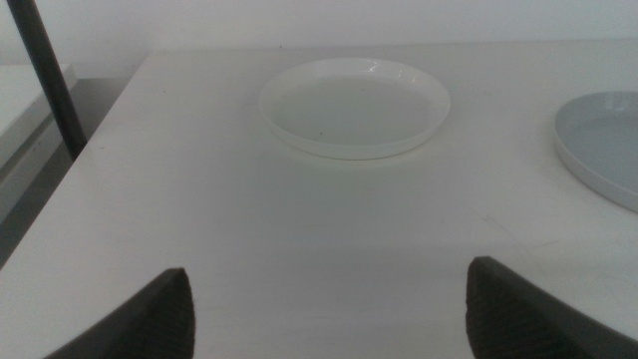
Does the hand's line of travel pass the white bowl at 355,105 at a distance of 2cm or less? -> No.
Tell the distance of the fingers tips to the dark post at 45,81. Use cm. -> 36.8cm.
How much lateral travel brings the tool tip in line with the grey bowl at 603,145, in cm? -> 24.5cm right.
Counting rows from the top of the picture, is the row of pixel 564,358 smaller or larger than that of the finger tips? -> Larger.
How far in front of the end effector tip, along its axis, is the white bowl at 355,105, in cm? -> 36.2cm.
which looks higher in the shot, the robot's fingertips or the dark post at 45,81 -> The dark post at 45,81.
